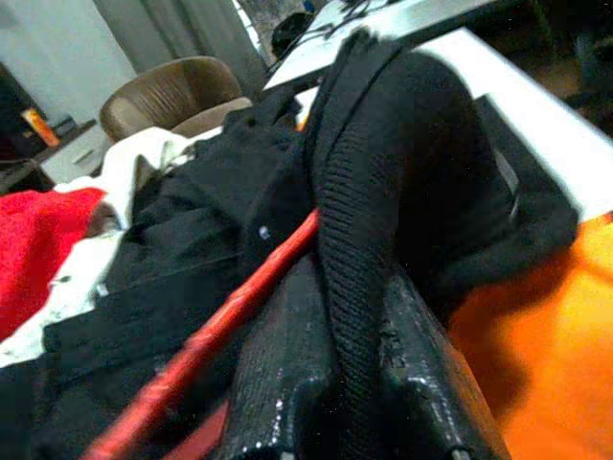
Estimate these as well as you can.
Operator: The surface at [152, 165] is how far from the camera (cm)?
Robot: About 38.4 cm.
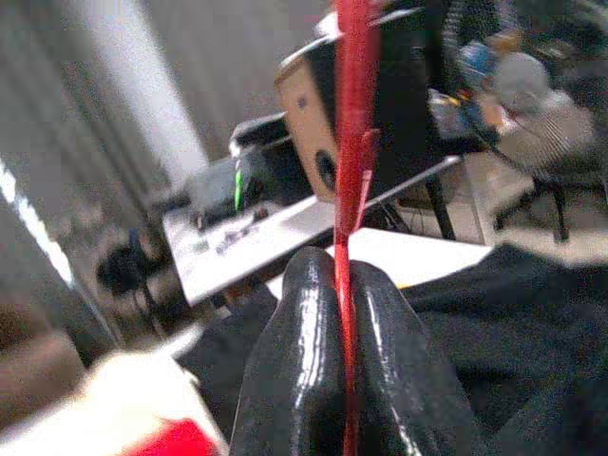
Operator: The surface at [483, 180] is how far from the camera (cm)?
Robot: About 98.9 cm.
